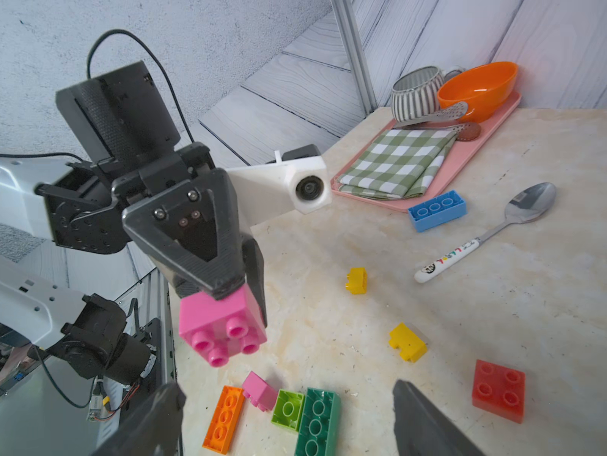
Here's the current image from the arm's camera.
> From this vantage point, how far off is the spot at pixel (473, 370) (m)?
0.24 metres
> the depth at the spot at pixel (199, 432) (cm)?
30 centimetres
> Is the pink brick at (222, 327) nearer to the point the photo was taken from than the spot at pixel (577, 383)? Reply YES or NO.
YES
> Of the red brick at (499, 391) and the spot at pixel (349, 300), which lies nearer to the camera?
the red brick at (499, 391)
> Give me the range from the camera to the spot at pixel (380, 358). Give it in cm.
27 centimetres
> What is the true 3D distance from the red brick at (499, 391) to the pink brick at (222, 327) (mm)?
229 millimetres
